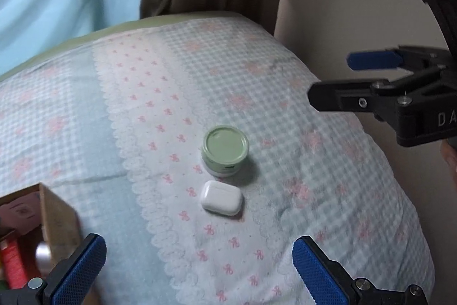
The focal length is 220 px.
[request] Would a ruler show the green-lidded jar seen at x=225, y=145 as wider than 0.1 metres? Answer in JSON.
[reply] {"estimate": false}
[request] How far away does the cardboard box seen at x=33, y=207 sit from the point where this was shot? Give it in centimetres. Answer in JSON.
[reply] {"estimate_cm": 23.1}
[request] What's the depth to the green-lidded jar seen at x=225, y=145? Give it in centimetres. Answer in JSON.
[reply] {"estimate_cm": 31.6}
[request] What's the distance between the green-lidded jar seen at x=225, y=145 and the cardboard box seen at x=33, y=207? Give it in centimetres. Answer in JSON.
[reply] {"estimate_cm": 28.4}
